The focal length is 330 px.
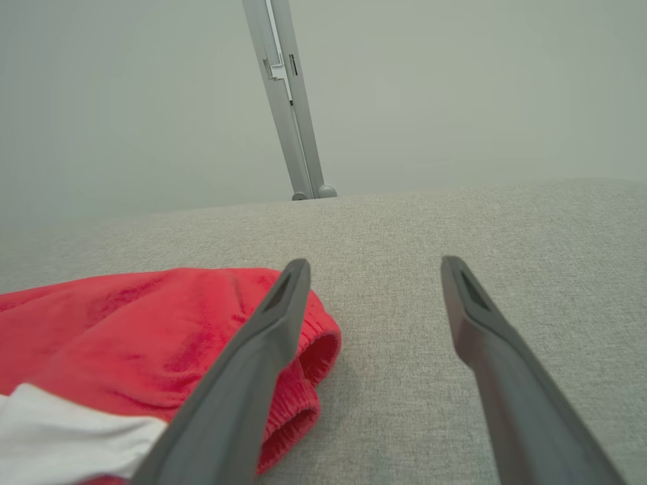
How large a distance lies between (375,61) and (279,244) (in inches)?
17.49

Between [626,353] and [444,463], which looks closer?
[444,463]

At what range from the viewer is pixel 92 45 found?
0.645m

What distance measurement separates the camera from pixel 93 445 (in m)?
0.115

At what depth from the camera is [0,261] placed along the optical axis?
1.356ft

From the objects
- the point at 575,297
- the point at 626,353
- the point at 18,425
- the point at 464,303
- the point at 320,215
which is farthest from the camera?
the point at 320,215

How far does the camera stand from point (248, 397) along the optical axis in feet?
0.224

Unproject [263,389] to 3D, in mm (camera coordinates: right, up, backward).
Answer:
(-13, -32, -74)

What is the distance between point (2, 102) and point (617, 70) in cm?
121.5

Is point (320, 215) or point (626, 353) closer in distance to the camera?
point (626, 353)

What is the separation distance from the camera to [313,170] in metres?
0.733

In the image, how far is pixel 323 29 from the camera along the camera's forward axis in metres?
0.580

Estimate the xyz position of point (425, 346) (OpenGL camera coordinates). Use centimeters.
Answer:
(6.2, -6.4, -19.7)

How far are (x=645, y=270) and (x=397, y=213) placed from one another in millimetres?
211

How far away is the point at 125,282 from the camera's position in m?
0.201

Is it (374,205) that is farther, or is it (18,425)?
(374,205)

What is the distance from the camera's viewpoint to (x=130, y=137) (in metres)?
0.740

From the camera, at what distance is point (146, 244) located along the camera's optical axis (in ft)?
1.239

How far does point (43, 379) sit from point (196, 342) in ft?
0.188

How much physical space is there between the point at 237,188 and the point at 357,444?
26.79 inches

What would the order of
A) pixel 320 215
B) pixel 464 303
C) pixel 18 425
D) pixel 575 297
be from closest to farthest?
pixel 464 303 → pixel 18 425 → pixel 575 297 → pixel 320 215

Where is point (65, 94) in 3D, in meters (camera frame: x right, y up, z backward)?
(-0.519, 0.298, -0.708)

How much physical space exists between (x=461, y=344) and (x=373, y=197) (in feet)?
1.083
